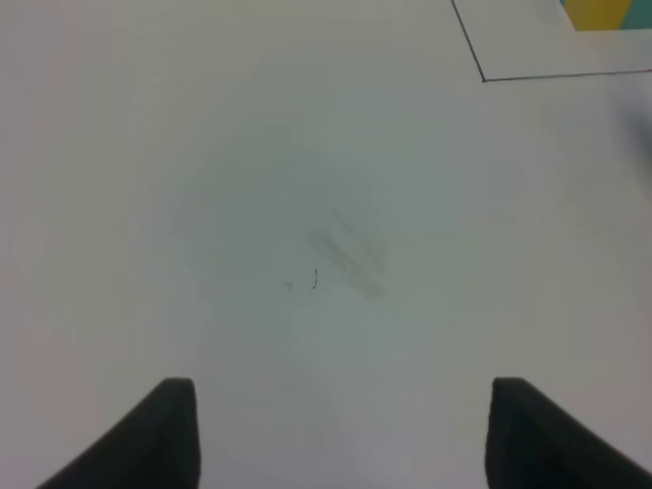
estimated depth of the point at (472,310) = 365 millimeters
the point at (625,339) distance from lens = 355 millimeters
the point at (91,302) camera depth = 367 millimeters
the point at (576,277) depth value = 378 millimeters
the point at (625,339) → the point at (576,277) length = 45 millimeters
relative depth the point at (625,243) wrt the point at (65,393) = 57 millimeters
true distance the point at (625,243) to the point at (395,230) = 143 millimeters
